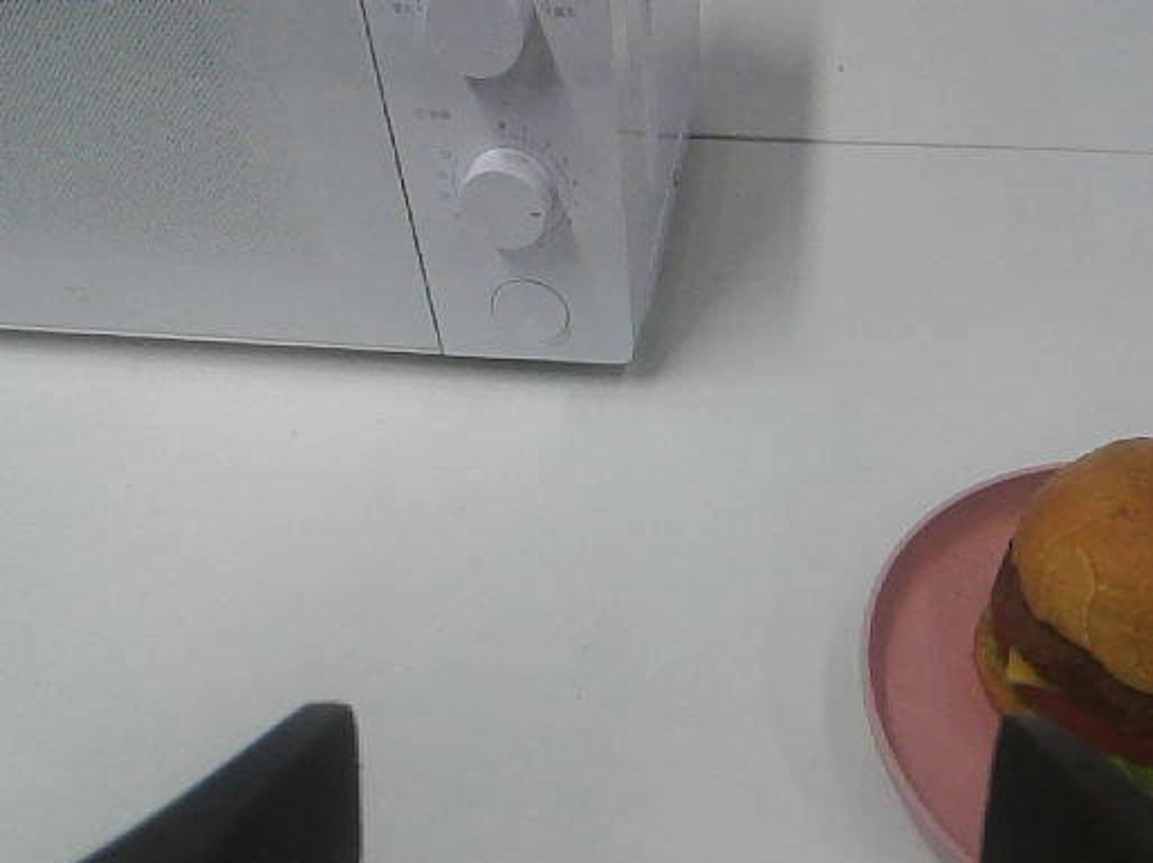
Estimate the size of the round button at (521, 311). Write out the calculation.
Physical size ≈ 3.5 cm
Edges: (492, 311), (568, 311)
Size in pixels = 568 - 492 = 76 px
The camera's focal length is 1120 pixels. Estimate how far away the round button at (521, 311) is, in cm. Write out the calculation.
Depth = focal length * physical size / size in pixels = 1120 * 3.5 / 76 = 51.6 cm
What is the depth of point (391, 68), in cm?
43.4
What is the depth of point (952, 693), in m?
0.402
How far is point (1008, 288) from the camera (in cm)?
57.8
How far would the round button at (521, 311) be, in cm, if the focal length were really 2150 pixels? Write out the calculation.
Depth = focal length * physical size / size in pixels = 2150 * 3.5 / 76 = 99.0 cm
